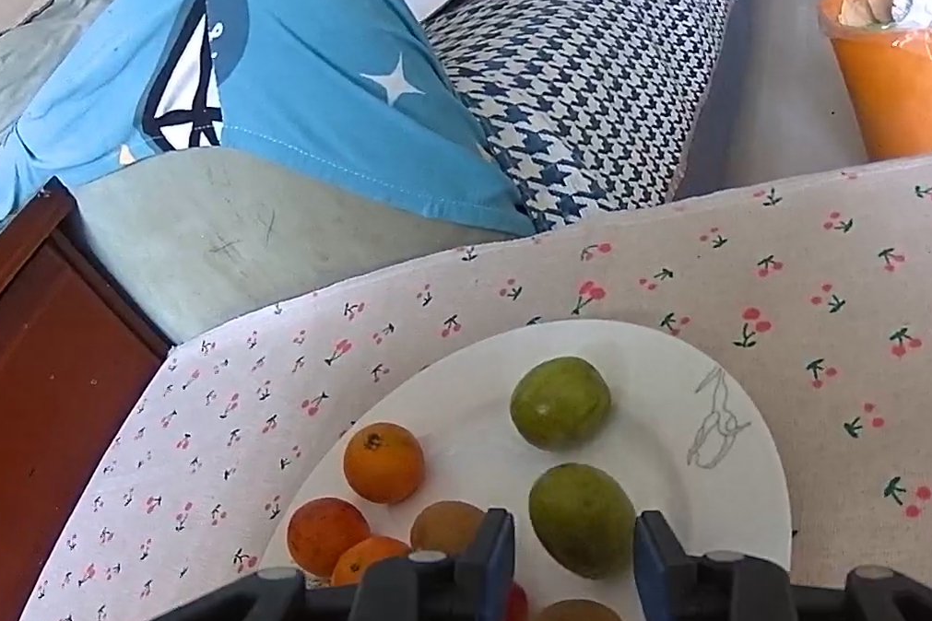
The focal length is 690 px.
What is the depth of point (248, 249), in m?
0.391
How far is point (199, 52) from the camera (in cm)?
28.1
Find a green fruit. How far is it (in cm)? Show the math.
Position in the image: (563, 400)
Edge pixels: (515, 426), (605, 381)
Apparent size = √((605 − 515)² + (426 − 381)²) = 101 px
True size ≈ 3.3 cm
Depth = focal length × true size ÷ apparent size = 690 × 3.3 ÷ 101 = 22.5 cm
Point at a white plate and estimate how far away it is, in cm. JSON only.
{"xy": [686, 442], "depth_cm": 20.8}
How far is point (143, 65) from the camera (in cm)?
29.3
